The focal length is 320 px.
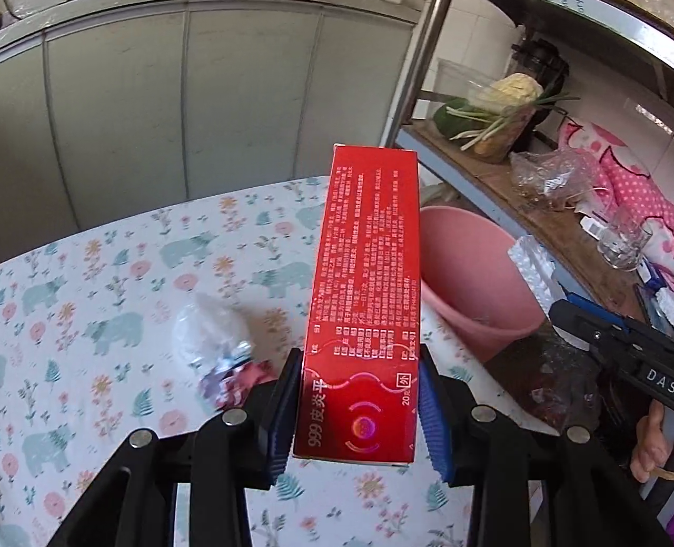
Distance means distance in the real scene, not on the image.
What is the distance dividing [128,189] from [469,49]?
114.4 cm

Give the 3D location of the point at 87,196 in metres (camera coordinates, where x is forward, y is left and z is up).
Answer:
(0.753, 0.763, 0.230)

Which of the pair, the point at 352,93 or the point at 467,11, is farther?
the point at 352,93

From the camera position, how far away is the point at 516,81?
0.464 metres

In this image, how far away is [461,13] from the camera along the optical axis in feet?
2.413

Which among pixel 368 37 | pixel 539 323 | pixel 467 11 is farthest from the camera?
pixel 368 37

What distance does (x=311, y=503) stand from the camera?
186 mm

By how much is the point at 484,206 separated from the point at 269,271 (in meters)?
0.388

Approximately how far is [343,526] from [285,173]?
1.134 metres

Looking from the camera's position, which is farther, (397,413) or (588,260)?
(588,260)

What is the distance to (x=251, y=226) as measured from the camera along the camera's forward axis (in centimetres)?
36.8

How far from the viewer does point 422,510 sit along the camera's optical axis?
0.614 feet

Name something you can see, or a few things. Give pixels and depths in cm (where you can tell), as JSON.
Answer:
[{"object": "worktop", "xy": [99, 285], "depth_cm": 26.8}, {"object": "crumpled wrapper", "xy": [231, 383], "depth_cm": 20.4}, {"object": "clear plastic bag", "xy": [210, 333]}, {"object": "red carton", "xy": [368, 306], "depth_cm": 11.4}]

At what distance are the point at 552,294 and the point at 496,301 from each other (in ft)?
1.059

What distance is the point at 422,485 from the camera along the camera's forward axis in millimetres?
202

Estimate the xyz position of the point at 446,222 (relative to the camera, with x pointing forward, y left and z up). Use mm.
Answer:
(463, -163, 77)

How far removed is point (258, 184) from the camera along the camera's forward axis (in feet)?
3.681

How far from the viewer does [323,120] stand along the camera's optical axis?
1.054m
